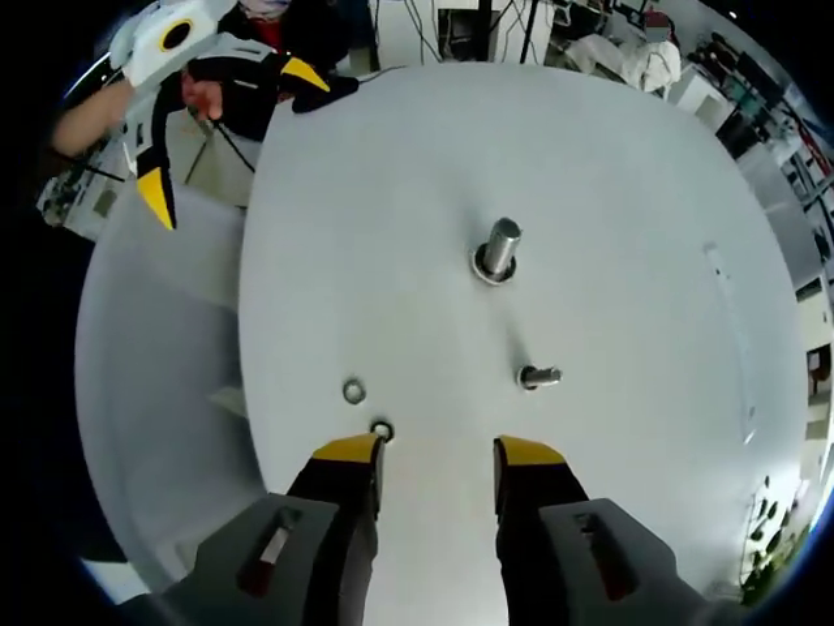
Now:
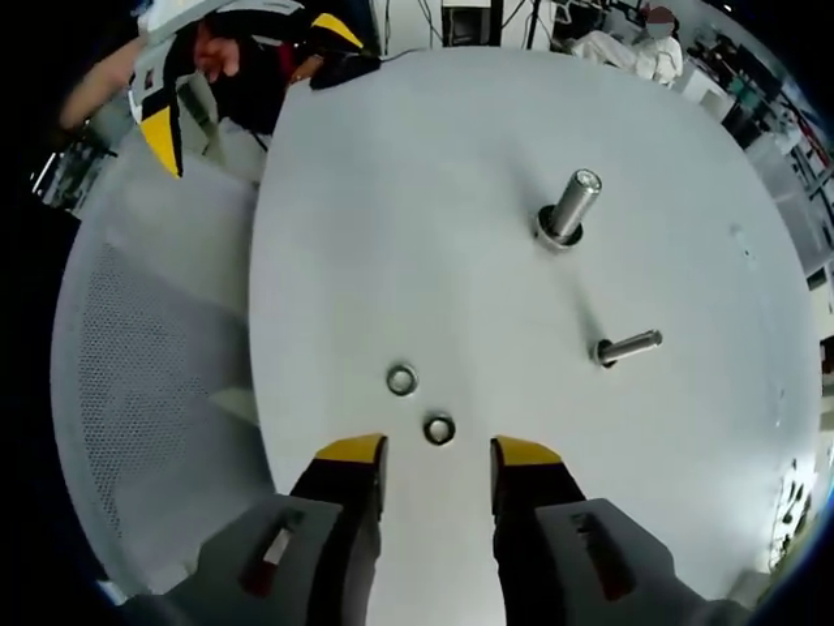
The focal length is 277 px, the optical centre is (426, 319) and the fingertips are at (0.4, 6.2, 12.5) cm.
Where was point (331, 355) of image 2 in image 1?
[302, 368]
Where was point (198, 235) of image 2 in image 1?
[194, 261]
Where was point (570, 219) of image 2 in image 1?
[500, 260]
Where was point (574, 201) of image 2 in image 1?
[500, 246]
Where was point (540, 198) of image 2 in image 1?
[483, 235]
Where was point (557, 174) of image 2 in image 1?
[499, 212]
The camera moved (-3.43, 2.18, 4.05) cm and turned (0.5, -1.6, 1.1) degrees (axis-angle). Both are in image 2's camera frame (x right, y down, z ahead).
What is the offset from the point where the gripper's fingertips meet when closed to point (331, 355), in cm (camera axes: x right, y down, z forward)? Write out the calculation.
Match in image 1: (302, 368)
Lens distortion: too large to triangulate
Depth ≈ 17.2 cm
Right of the camera ≈ -6.2 cm
Down from the camera ≈ 2.3 cm
Offset = (right, down, depth) − fingertips = (-6.2, 2.3, 17.2) − (0.4, 6.2, 12.5) = (-6.6, -3.9, 4.7) cm
Between the fingers? no
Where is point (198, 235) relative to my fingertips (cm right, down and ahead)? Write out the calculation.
Match in image 1: (194, 261)
Lens distortion: too large to triangulate
Depth ≈ 18.6 cm
Right of the camera ≈ -21.5 cm
Down from the camera ≈ -8.0 cm
Offset = (right, down, depth) − fingertips = (-21.5, -8.0, 18.6) − (0.4, 6.2, 12.5) = (-21.9, -14.2, 6.1) cm
Between the fingers? no
